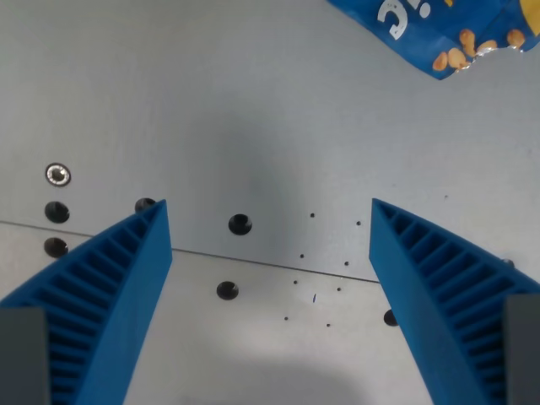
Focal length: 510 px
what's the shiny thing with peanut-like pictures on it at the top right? a snack bag
How far is it from the blue bag at (430, 35) over to the spot at (57, 175)? Round it. 11 inches
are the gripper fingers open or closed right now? open
How far from the surface at (175, 303) is the grey metal table at (253, 102)? Round it. 7 inches
What's the distance between the surface at (47, 62) and the surface at (83, 67)? Round it. 1 inch
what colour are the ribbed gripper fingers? blue
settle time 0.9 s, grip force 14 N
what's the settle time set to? 0.9 s
